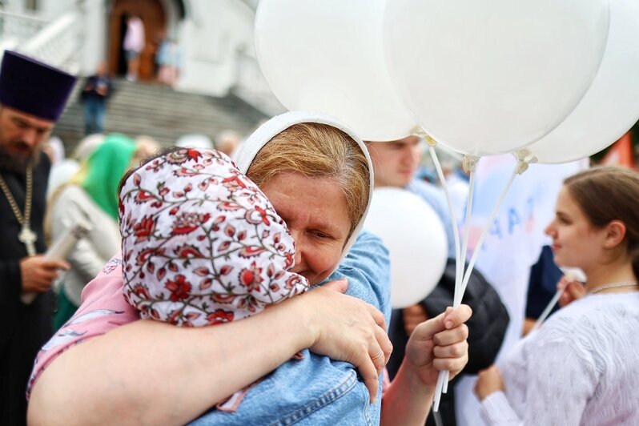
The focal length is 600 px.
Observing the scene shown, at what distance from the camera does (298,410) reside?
954 mm

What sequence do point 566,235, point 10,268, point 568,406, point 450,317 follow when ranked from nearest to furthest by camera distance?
point 450,317 → point 568,406 → point 566,235 → point 10,268

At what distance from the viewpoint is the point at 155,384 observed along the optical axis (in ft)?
2.81

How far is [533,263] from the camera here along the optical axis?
3.50 meters

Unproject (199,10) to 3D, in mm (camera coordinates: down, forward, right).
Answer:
(-6728, 19953, -3968)

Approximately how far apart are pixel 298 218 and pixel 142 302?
35 cm

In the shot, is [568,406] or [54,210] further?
[54,210]

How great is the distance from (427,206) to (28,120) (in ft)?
7.21

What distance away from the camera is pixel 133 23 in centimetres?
1867

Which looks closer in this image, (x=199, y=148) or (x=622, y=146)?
(x=199, y=148)

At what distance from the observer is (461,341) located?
4.88 feet

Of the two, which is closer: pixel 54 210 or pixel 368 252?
pixel 368 252

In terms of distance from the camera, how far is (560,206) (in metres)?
2.30

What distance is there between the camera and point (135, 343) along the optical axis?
2.88 feet

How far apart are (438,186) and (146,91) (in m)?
12.2

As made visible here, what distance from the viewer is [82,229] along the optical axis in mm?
2842

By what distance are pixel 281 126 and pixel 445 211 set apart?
2018 millimetres

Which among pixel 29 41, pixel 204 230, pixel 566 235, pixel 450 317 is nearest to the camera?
pixel 204 230

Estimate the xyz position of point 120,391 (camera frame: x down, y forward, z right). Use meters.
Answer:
(0.25, 0.84, -0.28)

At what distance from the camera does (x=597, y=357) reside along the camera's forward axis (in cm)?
183

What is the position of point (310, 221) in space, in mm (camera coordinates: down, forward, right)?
(16, 1172, -18)

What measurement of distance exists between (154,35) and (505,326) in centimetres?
2005

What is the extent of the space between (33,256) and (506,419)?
7.32 ft
